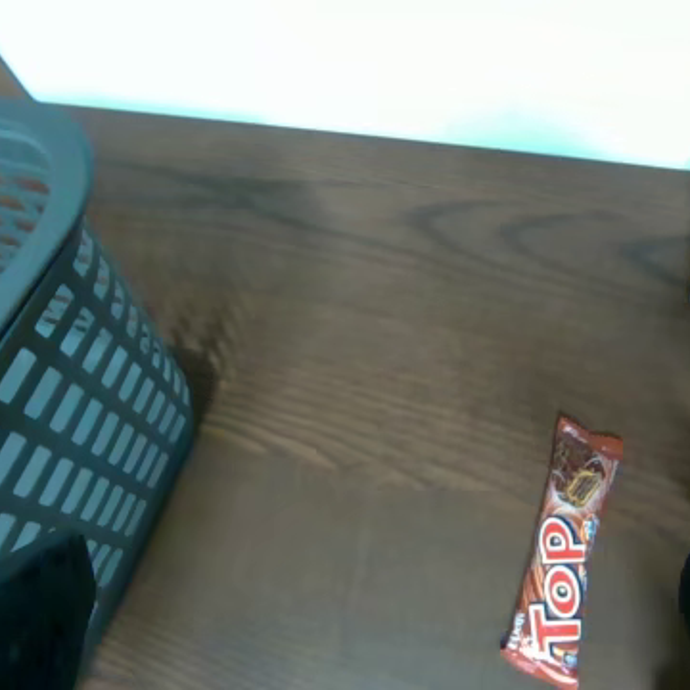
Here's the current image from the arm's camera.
At what distance from the camera does the red-orange candy bar near x=545, y=629 appear? A rough figure will do. Tell me briefly. -> Roughly 41 centimetres from the viewpoint.
Self-check: in my camera frame, up or down to aim at the red-orange candy bar near x=545, y=629? Answer in a sentence. -> The gripper should go down.
For the next grasp on the red-orange candy bar near x=545, y=629, shift left or shift right? Tell me briefly. -> My answer: right.
